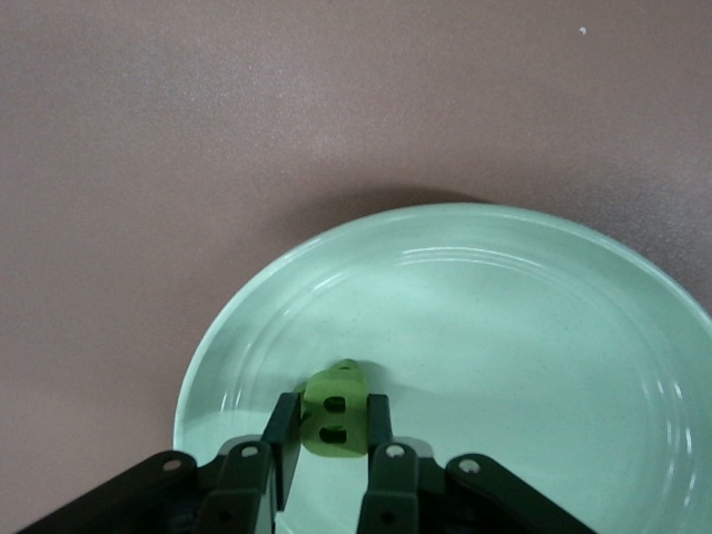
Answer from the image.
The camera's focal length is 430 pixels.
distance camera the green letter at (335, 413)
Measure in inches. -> 6.0 inches
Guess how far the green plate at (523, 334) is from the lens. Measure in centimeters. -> 15.8 centimeters
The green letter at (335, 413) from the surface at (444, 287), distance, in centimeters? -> 5.9 centimeters
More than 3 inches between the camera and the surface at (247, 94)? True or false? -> True
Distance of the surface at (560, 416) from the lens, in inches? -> 6.5 inches
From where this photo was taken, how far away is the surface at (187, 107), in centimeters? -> 15.5 centimeters
